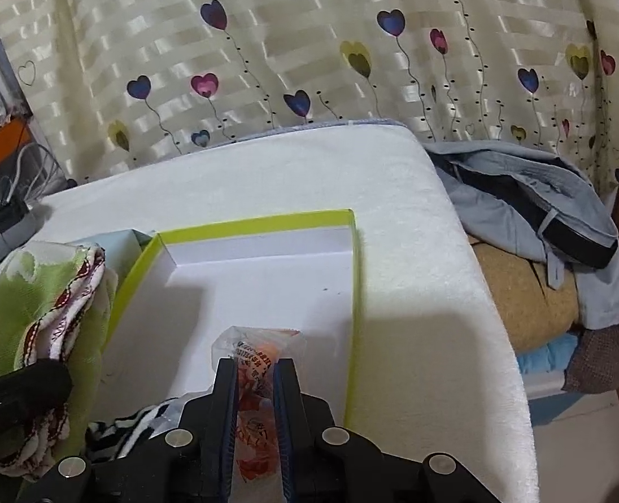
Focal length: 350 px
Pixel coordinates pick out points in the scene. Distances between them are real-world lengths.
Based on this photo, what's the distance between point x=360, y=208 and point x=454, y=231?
About 80 mm apart.
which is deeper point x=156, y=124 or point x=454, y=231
Point x=156, y=124 sits farther back.
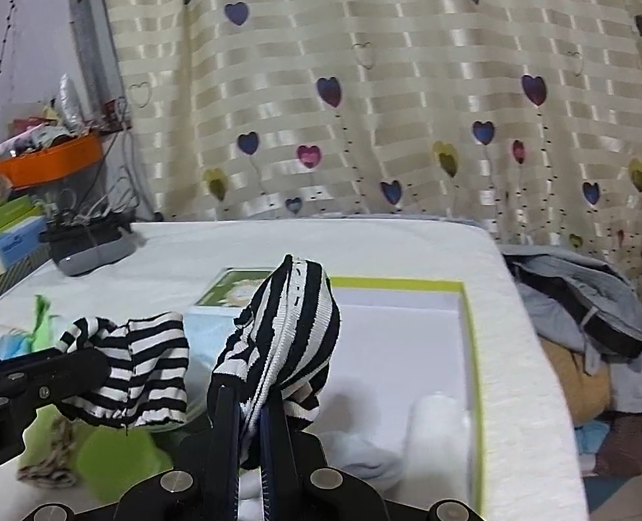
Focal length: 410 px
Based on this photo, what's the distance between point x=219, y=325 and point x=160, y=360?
About 142 mm apart.
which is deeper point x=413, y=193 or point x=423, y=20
Point x=413, y=193 sits farther back.
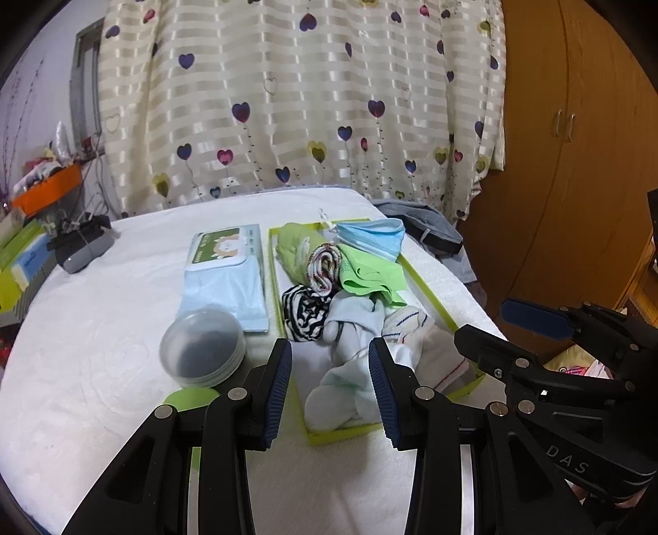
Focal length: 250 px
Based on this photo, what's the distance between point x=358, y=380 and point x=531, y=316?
About 124 mm apart.
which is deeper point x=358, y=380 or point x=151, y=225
Point x=151, y=225 sits farther back.
